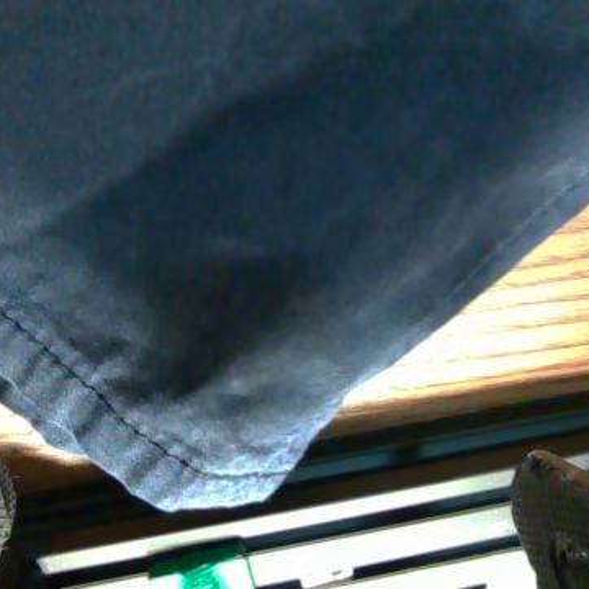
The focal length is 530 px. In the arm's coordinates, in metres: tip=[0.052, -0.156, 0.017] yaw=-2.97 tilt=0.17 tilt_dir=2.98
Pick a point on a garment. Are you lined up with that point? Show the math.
Garment: at (156, 203)
Spot straight below the gripper: (256, 469)
Error right in the picture ~ -0.015 m
Error up in the picture ~ 0.044 m
Picture right, in the arm's axes = (cos(yaw), sin(yaw)) = (cos(-2.97), sin(-2.97)) = (-0.985, -0.171)
Picture up, in the arm's axes = (-sin(yaw), cos(yaw)) = (0.171, -0.985)
Move = error right * picture right + error up * picture up = -0.015 * (-0.985, -0.171) + 0.044 * (0.171, -0.985) = (0.022, -0.041) m
Goal = tip + move = (0.052, -0.156) + (0.022, -0.041) = (0.074, -0.197) m
Length of the move = sqrt(0.022**2 + (-0.041)**2) = 0.047 m
Lined up (within 0.02 m)? 0.047 >= 0.02, so no
